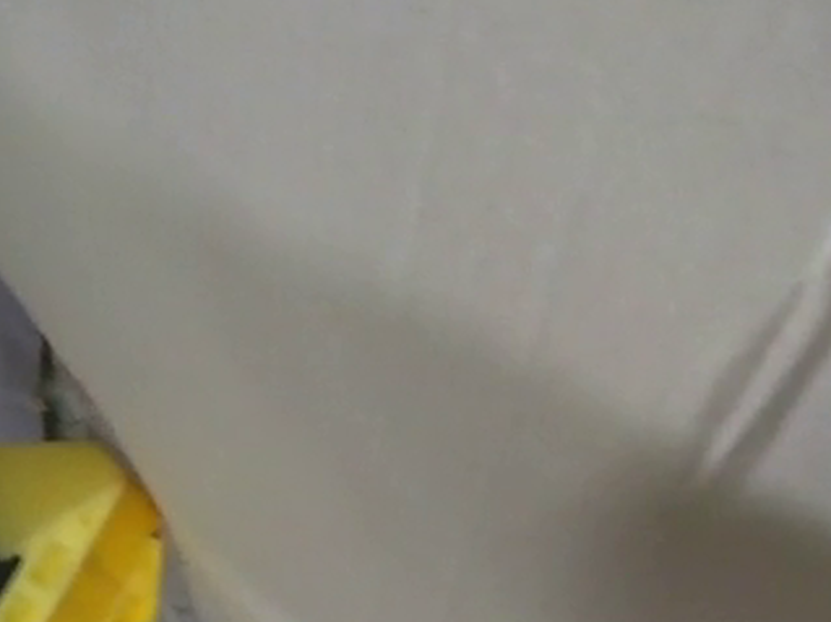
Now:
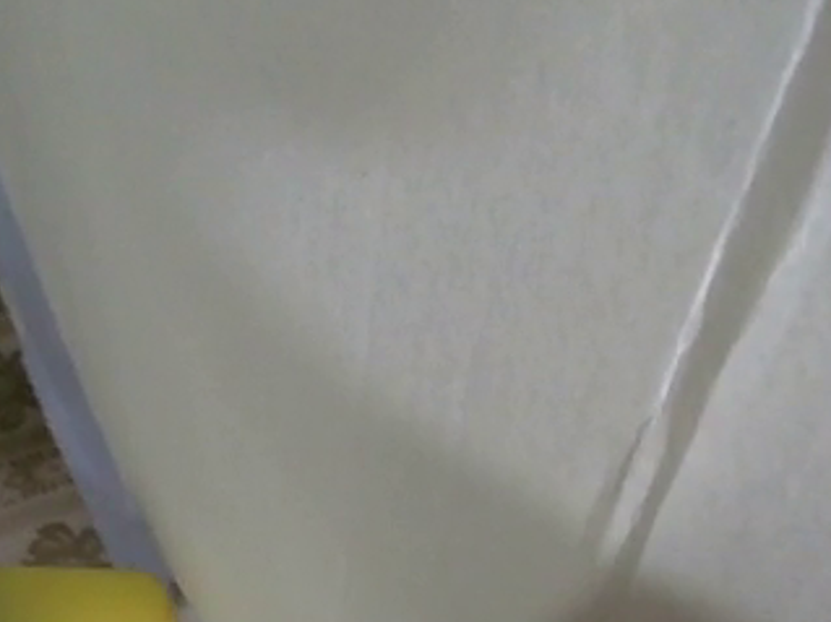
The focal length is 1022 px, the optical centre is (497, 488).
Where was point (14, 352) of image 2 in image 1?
out of view
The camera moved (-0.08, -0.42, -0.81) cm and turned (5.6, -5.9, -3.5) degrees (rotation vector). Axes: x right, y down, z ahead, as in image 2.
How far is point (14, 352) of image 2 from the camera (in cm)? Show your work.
Match in image 1: out of view, so can't triangulate
Depth by eye ~ 70.6 cm
